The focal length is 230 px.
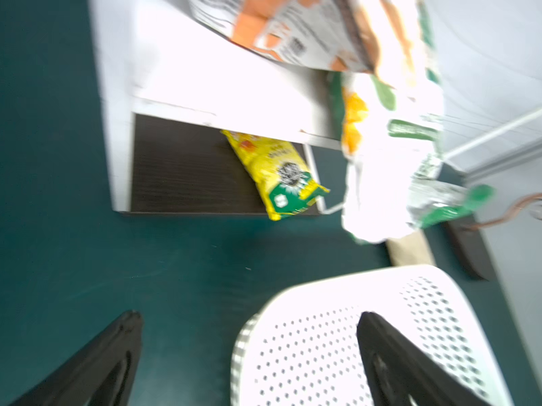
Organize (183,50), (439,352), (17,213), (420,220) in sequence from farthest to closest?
(439,352), (17,213), (420,220), (183,50)

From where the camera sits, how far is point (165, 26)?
12.5 centimetres

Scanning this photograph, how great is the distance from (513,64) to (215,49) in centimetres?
63.1

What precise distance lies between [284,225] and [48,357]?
0.273 metres

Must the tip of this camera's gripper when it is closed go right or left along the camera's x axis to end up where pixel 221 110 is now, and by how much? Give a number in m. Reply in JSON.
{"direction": "left", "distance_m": 0.020}

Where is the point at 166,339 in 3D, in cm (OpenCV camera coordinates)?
(-10.3, 12.6, 21.8)

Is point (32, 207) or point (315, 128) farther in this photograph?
point (32, 207)

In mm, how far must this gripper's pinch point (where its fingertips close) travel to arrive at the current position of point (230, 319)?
179

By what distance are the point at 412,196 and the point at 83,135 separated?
12.64 inches

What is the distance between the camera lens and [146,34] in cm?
11.5

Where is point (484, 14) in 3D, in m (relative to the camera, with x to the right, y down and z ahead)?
(0.357, -0.298, 0.410)

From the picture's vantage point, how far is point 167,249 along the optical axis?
24.3cm

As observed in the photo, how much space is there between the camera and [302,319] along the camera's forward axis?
0.969 ft

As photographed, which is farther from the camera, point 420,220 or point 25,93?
point 25,93

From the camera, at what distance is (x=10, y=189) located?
7.44 inches

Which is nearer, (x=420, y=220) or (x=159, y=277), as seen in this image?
(x=420, y=220)

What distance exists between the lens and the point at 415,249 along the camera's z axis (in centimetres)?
44.5

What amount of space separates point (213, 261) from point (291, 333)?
4.95 inches

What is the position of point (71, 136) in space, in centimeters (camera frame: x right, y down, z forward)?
(-21.9, -6.8, 22.9)

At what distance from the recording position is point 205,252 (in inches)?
10.39

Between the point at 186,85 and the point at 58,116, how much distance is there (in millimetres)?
220

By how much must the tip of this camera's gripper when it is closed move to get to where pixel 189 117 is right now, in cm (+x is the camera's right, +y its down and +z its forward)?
(-3.6, -9.2, 2.4)

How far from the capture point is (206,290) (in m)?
0.251

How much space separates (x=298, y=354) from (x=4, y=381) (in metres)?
0.265

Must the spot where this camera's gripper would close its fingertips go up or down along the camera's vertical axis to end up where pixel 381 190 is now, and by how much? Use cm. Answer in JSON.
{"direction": "up", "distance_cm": 5.5}

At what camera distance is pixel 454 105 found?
57.1 cm

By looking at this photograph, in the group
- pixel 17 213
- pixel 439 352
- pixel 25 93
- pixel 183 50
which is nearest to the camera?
pixel 183 50
